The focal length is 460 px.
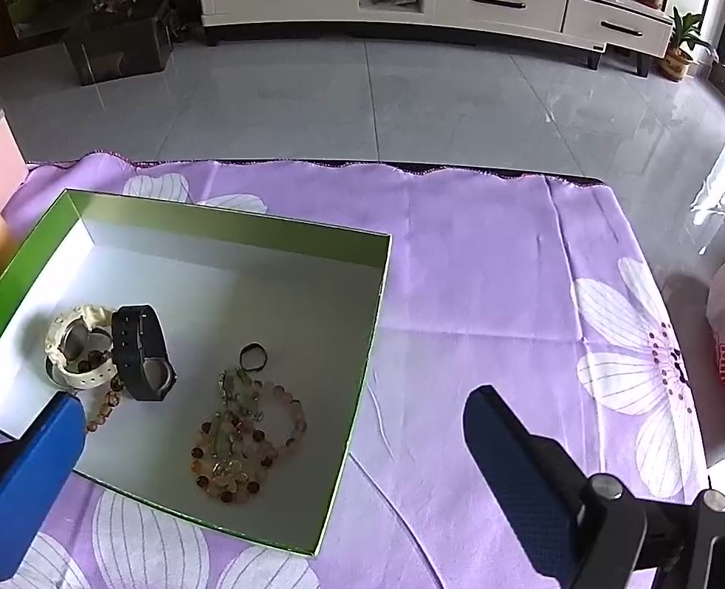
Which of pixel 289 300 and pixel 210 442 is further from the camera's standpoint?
pixel 289 300

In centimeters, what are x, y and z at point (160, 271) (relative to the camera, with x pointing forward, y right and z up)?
(36.3, -17.2, 1.9)

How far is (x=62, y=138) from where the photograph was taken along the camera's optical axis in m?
1.21

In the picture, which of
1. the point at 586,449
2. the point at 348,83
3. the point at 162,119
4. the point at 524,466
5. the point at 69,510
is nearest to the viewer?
the point at 524,466

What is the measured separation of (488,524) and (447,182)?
0.33 metres

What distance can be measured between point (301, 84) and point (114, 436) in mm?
1375

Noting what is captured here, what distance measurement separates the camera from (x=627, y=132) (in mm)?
1410

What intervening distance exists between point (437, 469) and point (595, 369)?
15.9 cm

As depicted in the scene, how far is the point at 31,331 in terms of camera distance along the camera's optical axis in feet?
1.00

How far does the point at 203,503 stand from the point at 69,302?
0.711 feet

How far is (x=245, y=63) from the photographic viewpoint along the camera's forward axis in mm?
1478

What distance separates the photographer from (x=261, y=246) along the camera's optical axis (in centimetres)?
33.5

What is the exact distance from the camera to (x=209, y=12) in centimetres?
141.6

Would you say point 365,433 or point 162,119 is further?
point 162,119

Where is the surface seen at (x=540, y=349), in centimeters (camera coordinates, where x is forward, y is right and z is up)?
(34.7, 14.5, -4.5)

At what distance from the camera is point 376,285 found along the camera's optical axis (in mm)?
345

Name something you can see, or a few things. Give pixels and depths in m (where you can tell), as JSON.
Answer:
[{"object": "black watch", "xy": [141, 352], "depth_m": 0.260}, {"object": "green-rimmed open box", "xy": [355, 373]}, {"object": "cream watch", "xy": [78, 348], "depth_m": 0.304}, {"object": "small black ring", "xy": [253, 357]}, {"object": "wooden bead bracelet", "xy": [108, 407]}]

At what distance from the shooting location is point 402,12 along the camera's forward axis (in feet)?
4.85
